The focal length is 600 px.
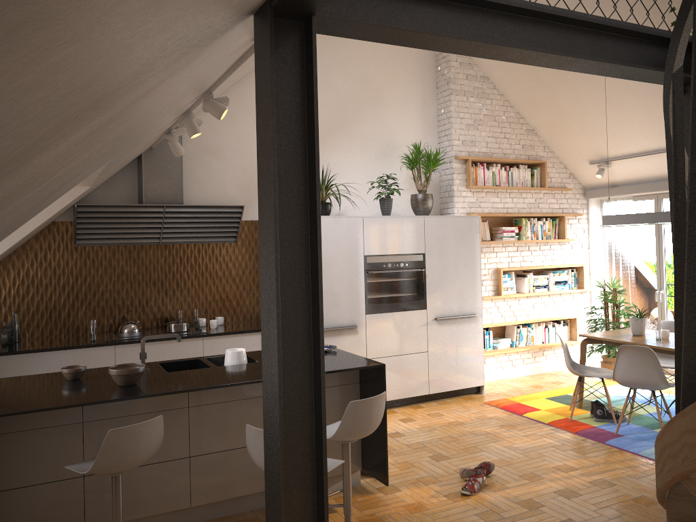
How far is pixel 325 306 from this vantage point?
5.88 m

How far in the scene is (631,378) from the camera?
5.05 m

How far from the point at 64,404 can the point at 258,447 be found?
3.65 ft

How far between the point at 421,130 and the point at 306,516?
6144 mm

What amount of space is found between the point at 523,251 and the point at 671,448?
20.7 feet

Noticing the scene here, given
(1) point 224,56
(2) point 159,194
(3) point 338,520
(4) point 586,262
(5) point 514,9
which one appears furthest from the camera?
(4) point 586,262

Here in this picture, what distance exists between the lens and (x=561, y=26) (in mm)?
2187

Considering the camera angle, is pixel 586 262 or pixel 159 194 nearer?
pixel 159 194

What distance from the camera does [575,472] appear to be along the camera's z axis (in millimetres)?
4418

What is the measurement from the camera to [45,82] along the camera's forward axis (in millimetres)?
782

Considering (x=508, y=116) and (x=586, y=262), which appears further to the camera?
(x=586, y=262)

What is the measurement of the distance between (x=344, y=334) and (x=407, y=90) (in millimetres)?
3145

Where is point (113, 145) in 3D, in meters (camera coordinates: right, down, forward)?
(-0.95, -0.37, 2.44)

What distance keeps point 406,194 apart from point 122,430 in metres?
4.95

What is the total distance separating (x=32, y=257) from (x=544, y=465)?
469 centimetres

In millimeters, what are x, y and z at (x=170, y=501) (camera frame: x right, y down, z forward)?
(-1081, 1617, 3663)

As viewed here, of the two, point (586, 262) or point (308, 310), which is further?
point (586, 262)

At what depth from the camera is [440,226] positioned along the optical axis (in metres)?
6.52

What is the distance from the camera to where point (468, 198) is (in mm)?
7325

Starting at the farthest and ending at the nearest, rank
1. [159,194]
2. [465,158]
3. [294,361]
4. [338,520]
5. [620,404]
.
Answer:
1. [465,158]
2. [620,404]
3. [159,194]
4. [338,520]
5. [294,361]

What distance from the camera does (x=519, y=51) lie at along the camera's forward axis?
80.5 inches

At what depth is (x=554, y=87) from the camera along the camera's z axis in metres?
6.99

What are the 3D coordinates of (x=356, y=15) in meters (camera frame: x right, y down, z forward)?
(0.03, -0.66, 1.80)
